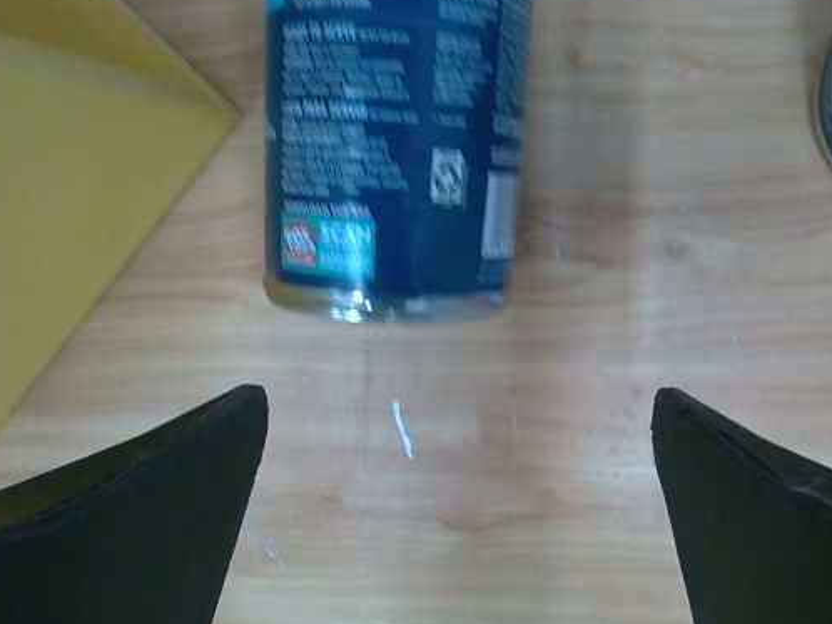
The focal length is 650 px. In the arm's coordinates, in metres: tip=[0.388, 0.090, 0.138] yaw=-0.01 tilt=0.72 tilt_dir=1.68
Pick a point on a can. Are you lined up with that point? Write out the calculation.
Can: at (401, 20)
Going straight down, the gripper lands at: (500, 320)
Gap right in the image: about -0.019 m
Gap up in the image: about 0.094 m
Image right, in the arm's axes = (cos(yaw), sin(yaw)) = (cos(-0.01), sin(-0.01)) = (1.000, -0.010)
Image up, in the arm's axes = (-sin(yaw), cos(yaw)) = (0.010, 1.000)
Move = gap right * image right + gap up * image up = -0.019 * (1.000, -0.010) + 0.094 * (0.010, 1.000) = (-0.018, 0.094) m
Goal = tip + move = (0.388, 0.090) + (-0.018, 0.094) = (0.370, 0.184) m
Length of the move = sqrt((-0.018)^2 + 0.094^2) = 0.096 m
Lined up (within 0.02 m)? 0.096 >= 0.02, so no
